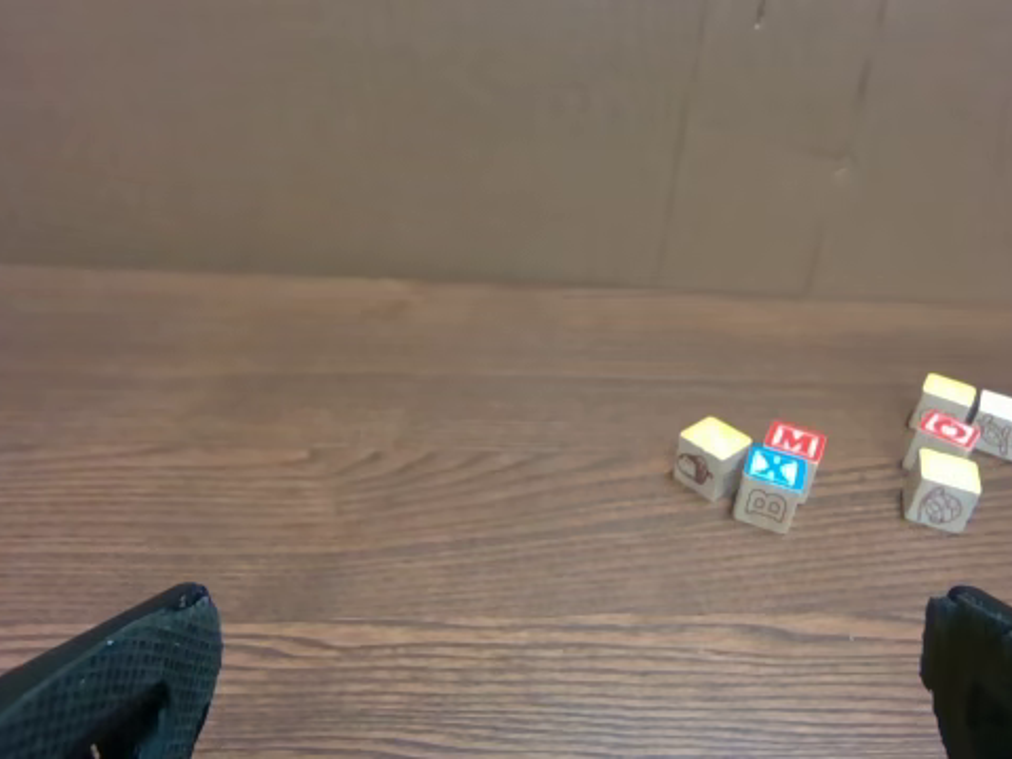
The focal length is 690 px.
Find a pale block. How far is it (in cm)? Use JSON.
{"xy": [1006, 414], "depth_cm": 43.0}
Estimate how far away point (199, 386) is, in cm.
43.5
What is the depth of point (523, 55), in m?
0.539
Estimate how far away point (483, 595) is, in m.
0.309
